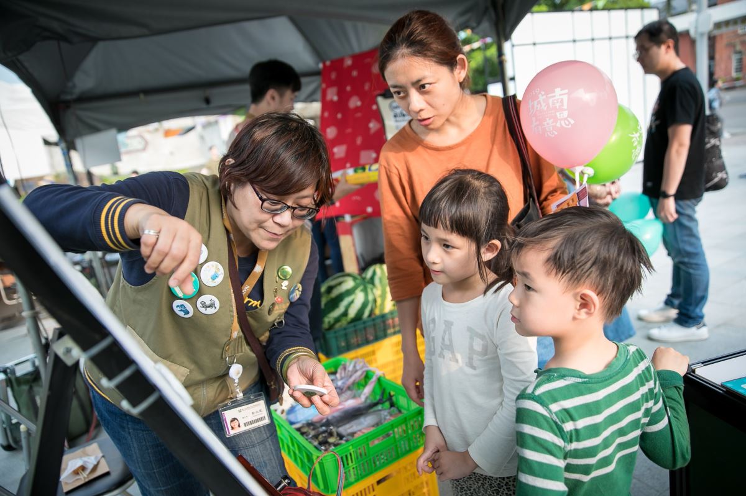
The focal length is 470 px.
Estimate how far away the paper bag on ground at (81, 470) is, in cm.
209.0
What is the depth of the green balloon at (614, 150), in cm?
233.0
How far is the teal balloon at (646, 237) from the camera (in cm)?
357.6
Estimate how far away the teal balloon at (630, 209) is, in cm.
393.8
